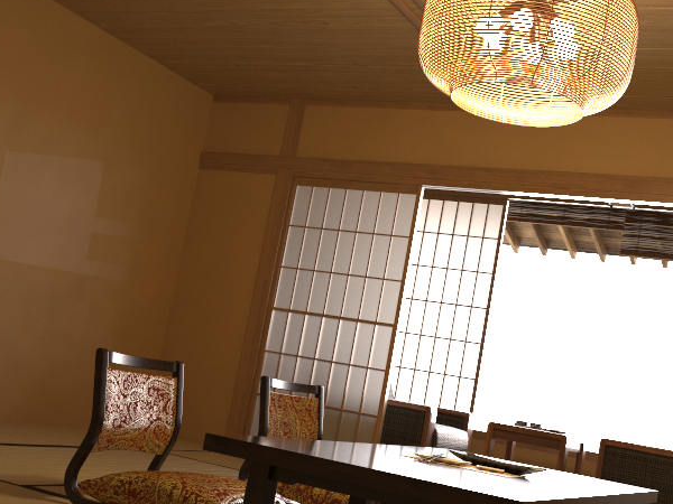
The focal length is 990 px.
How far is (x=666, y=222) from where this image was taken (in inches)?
293

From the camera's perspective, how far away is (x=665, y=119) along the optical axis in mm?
5843

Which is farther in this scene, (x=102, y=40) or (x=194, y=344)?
(x=194, y=344)

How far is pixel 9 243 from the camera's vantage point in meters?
5.90

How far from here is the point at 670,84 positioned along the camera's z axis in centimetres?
541

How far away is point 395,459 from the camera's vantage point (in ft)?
10.7

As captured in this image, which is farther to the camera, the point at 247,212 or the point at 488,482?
the point at 247,212

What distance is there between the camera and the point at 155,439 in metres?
3.80

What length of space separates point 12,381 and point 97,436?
9.06 ft

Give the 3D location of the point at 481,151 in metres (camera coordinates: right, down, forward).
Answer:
(0.93, -0.65, 6.36)

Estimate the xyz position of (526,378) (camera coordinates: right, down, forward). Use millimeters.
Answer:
(2673, 1774, 13860)

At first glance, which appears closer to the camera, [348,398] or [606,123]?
[606,123]

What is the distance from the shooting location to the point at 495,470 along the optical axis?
11.4 ft

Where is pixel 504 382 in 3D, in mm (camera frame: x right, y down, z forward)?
(2379, 1853, 13999)

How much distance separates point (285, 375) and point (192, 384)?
11.4 feet

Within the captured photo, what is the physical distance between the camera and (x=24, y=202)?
19.6 ft

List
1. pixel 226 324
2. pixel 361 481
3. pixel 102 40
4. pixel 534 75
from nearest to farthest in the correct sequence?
pixel 361 481 < pixel 534 75 < pixel 102 40 < pixel 226 324

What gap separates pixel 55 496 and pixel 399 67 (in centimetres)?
342

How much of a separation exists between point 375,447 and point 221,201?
148 inches

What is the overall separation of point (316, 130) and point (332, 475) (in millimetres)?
4459

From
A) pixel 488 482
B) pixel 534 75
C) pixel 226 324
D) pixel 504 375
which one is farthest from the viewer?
pixel 504 375

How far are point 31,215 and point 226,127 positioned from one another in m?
1.80

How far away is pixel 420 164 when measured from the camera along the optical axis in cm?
653
